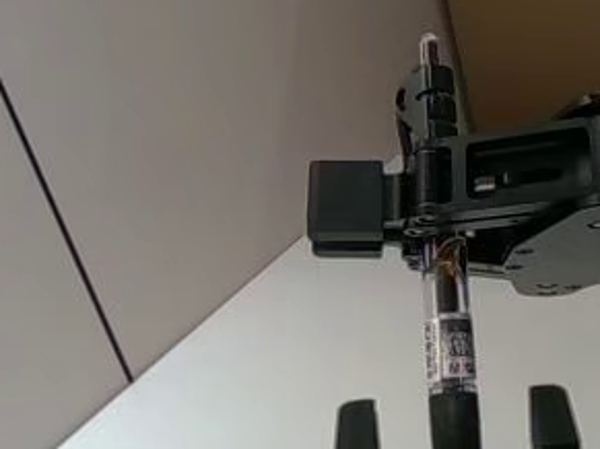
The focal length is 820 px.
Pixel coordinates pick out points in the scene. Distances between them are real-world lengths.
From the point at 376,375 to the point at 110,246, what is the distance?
21.6 cm

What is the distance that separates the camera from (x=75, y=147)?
23.08 inches

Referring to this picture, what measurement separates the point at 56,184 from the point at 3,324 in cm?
9.6

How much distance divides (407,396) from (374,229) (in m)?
0.347

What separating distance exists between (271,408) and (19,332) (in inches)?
6.64

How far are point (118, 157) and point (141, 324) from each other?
4.97 inches

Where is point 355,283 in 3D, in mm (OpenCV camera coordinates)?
(47, 47, 671)

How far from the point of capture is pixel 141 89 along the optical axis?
2.064 ft

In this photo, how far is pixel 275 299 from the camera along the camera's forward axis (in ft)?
2.251

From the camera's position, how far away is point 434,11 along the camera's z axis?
981 millimetres

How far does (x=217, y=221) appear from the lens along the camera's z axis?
698 millimetres

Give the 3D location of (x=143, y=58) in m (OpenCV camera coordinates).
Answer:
(-0.117, -0.126, 0.629)

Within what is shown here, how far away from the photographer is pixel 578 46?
34.30 inches

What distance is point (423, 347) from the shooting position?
556 millimetres

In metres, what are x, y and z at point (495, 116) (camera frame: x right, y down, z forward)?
(0.244, -0.135, 0.987)

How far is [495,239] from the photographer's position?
0.196 m

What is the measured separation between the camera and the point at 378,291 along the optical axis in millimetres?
645

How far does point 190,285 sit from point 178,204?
6.6 cm
